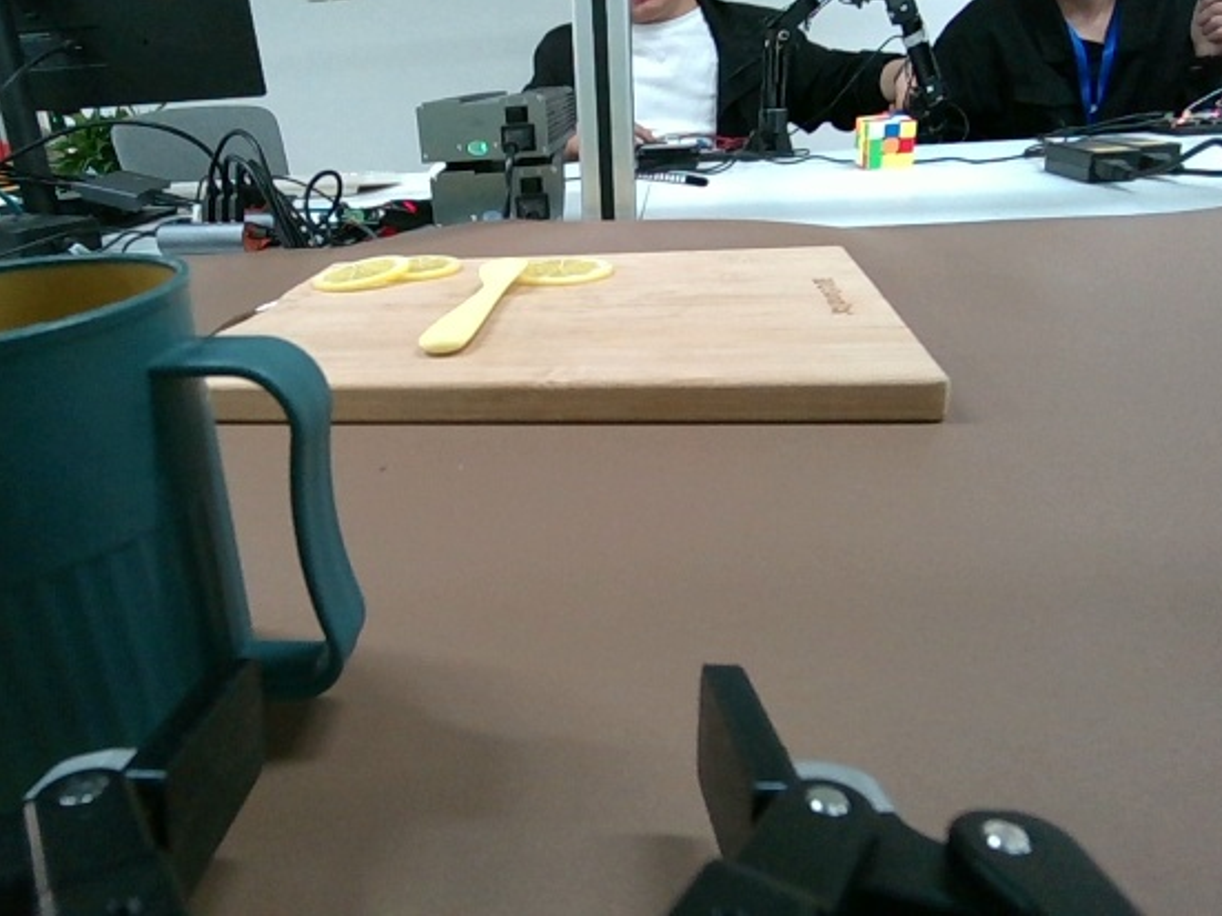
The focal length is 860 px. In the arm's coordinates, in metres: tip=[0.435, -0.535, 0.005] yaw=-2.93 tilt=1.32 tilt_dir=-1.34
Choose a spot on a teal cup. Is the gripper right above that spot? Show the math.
Teal cup: pixel (32, 588)
Where the gripper would land: (487, 776)
Offset right in the picture ≈ -0.072 m
Offset up in the picture ≈ -0.008 m (as if seen from straight overhead; perspective puts the point's pixel above the landing spot)
Picture right, in the arm's axes = (cos(yaw), sin(yaw)) = (cos(-2.93), sin(-2.93)) = (-0.978, -0.210)
Picture up, in the arm's axes = (-sin(yaw), cos(yaw)) = (0.210, -0.978)
Move = offset right × picture right + offset up × picture up = -0.072 × (-0.978, -0.210) + (-0.008) × (0.210, -0.978) = (0.069, 0.023) m
Goal = tip + move = (0.435, -0.535) + (0.069, 0.023) = (0.504, -0.512) m
Distance to move = √(0.069² + 0.023²) = 0.073 m
Lined up (within 0.02 m)? 0.073 ≥ 0.02, so no
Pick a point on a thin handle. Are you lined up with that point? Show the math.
Thin handle: pixel (298, 670)
Where the gripper would land: (487, 776)
Offset right in the picture ≈ -0.038 m
Offset up in the picture ≈ 0.014 m
Picture right, in the arm's axes = (cos(yaw), sin(yaw)) = (cos(-2.93), sin(-2.93)) = (-0.978, -0.210)
Picture up, in the arm's axes = (-sin(yaw), cos(yaw)) = (0.210, -0.978)
Move = offset right × picture right + offset up × picture up = -0.038 × (-0.978, -0.210) + 0.014 × (0.210, -0.978) = (0.040, -0.006) m
Goal = tip + move = (0.435, -0.535) + (0.040, -0.006) = (0.475, -0.541) m
Distance to move = √(0.040² + (-0.006)²) = 0.040 m
Lined up (within 0.02 m)? 0.040 ≥ 0.02, so no
